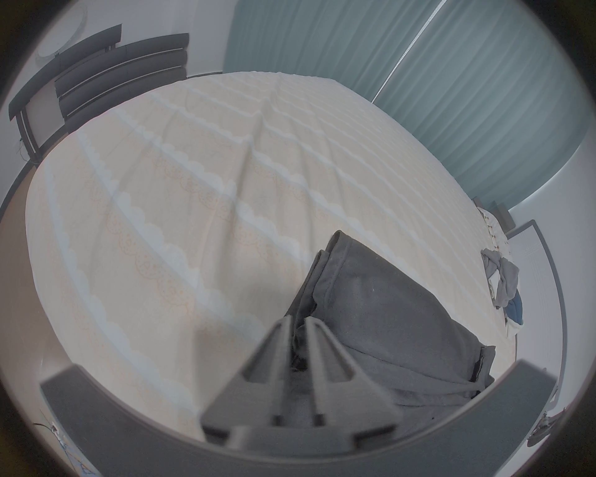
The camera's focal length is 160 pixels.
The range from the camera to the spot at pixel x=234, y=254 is 125mm.
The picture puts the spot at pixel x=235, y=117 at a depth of 217mm.
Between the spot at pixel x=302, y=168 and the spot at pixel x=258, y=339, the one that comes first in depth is the spot at pixel x=258, y=339.
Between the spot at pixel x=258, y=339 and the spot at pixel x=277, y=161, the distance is 193mm.
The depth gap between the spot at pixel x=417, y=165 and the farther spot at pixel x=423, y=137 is 526mm.
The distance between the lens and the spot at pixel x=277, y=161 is 192mm.
